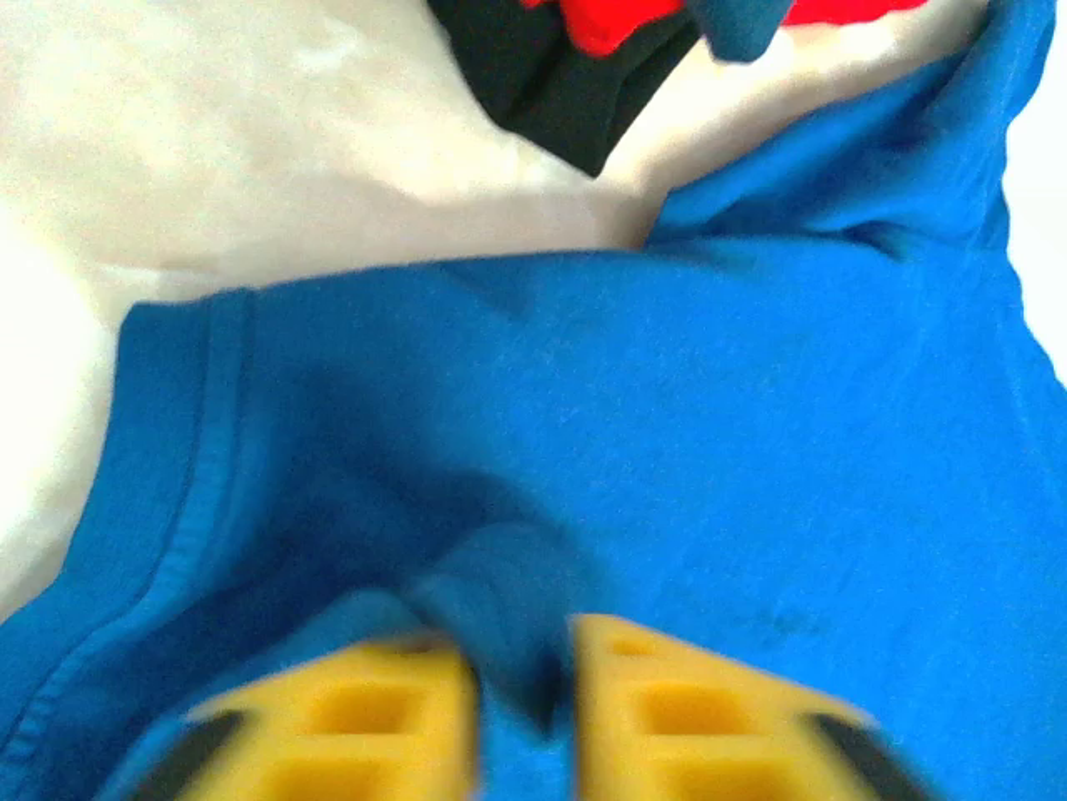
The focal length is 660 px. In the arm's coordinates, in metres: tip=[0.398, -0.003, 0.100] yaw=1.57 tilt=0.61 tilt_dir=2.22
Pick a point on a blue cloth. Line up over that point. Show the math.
Blue cloth: pixel (769, 434)
Spot straight below the gripper: (385, 525)
Gap right in the picture ≈ 0.129 m
Gap up in the picture ≈ 0.013 m
Picture right, in the arm's axes = (cos(yaw), sin(yaw)) = (cos(1.57), sin(1.57)) = (0.001, 1.000)
Picture up, in the arm's axes = (-sin(yaw), cos(yaw)) = (-1.000, 0.001)
Move = gap right * picture right + gap up * picture up = 0.129 * (0.001, 1.000) + 0.013 * (-1.000, 0.001) = (-0.013, 0.129) m
Target = tip + move = (0.398, -0.003) + (-0.013, 0.129) = (0.385, 0.126) m
Distance to move = sqrt((-0.013)^2 + 0.129^2) = 0.130 m
Lined up to begin with (within 0.02 m)? 0.130 >= 0.02, so no
